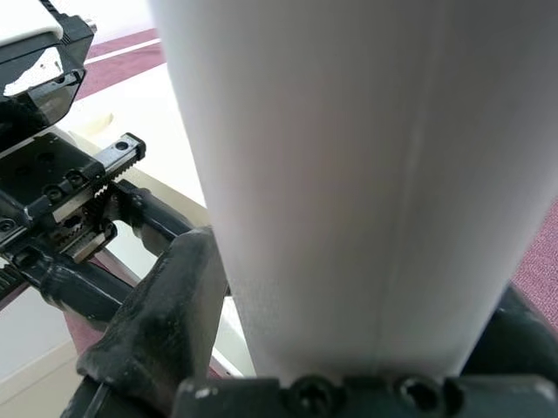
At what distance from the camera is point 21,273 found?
0.398ft

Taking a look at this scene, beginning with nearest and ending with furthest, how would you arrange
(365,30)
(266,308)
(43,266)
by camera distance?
(365,30) < (266,308) < (43,266)

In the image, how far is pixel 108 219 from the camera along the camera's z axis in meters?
0.159

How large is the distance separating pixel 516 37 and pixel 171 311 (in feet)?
0.206

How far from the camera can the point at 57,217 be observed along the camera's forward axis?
5.16 inches

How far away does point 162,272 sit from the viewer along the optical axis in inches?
2.74

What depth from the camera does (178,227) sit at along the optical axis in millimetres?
156

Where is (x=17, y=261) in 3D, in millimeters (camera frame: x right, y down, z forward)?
(-90, 19, 122)

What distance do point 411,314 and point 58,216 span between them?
0.416 feet

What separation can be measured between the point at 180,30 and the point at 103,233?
13.4cm

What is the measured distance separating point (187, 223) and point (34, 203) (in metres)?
0.058

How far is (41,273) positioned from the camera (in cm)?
12.3

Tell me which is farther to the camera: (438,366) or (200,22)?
(438,366)

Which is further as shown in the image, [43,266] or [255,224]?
[43,266]

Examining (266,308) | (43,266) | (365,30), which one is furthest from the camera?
(43,266)

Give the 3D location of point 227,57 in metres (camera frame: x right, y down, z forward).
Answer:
(-0.006, -0.018, 0.043)

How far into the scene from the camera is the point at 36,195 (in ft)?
0.414

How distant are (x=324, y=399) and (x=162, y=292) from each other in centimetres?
3.3

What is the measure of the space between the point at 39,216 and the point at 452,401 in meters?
0.134

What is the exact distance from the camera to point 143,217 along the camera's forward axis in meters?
0.158

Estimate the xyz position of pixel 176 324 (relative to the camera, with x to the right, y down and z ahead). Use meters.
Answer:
(-0.018, 0.021, 0.063)

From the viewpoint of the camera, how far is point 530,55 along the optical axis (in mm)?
39
